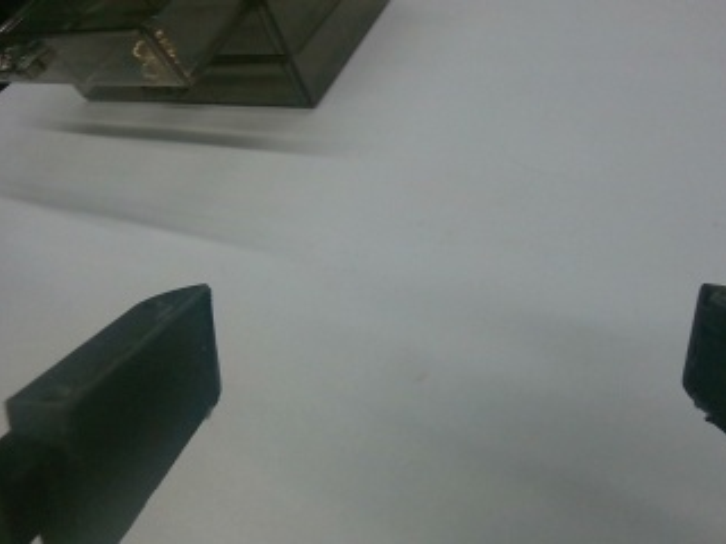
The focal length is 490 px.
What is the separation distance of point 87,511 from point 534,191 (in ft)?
0.695

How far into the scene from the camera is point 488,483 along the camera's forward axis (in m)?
0.162

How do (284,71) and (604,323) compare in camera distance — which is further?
(284,71)

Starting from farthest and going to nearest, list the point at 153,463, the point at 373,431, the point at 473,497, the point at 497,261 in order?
the point at 497,261 > the point at 373,431 > the point at 473,497 > the point at 153,463

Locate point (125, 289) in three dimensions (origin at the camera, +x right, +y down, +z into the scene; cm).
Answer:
(-12.6, 0.9, 27.4)

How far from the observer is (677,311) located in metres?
0.174

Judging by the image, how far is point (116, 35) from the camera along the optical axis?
227 millimetres

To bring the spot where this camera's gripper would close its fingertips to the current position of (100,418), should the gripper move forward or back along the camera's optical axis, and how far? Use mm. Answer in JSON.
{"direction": "back", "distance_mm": 46}

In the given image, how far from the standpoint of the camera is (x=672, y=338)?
0.169 m

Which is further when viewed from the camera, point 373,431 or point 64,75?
point 64,75

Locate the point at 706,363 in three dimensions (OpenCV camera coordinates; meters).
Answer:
(0.059, 0.016, 0.079)

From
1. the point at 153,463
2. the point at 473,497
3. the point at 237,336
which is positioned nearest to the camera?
the point at 153,463

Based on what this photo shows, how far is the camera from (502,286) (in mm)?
204

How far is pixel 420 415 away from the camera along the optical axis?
0.600 ft

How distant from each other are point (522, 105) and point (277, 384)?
0.636ft

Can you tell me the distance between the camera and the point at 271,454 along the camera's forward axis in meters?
0.193

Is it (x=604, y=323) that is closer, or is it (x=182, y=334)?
(x=182, y=334)

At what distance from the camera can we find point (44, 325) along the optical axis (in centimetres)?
27.7

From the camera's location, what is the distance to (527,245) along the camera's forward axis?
0.693ft

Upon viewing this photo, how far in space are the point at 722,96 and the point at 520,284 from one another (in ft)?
0.478

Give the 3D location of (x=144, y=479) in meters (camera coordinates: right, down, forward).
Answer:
(-0.031, 0.030, 0.073)

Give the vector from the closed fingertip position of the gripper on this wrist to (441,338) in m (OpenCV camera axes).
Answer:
(0.014, 0.021, 0.087)

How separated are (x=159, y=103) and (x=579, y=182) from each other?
1.040 feet

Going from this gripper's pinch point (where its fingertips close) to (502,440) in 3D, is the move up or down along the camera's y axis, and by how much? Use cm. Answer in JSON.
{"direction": "down", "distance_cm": 5.3}

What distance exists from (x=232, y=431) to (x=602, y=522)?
13.9 centimetres

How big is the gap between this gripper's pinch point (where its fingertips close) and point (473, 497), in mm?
87

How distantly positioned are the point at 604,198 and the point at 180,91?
0.303 meters
